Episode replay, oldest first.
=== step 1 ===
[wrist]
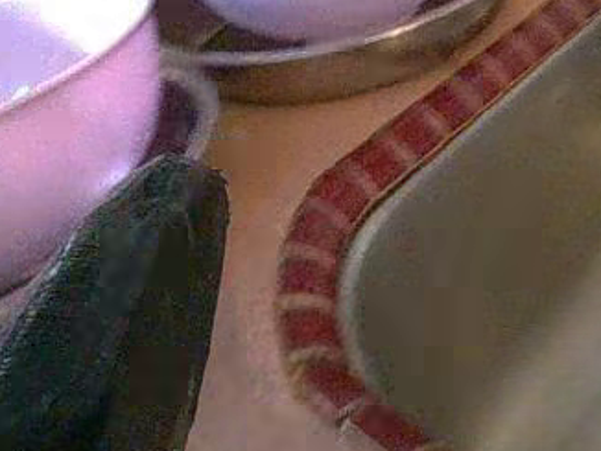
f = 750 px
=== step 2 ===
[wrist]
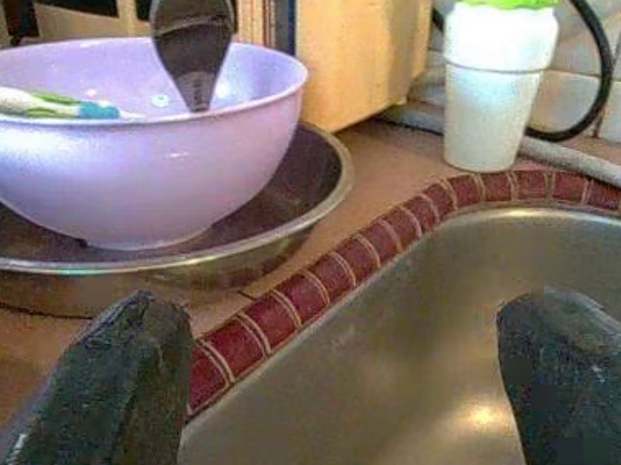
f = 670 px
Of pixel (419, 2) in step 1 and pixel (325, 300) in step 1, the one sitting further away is pixel (419, 2) in step 1.
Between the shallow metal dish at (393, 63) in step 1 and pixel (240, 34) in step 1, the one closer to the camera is the shallow metal dish at (393, 63) in step 1.
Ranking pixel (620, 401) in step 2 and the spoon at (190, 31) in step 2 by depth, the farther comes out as the spoon at (190, 31) in step 2.
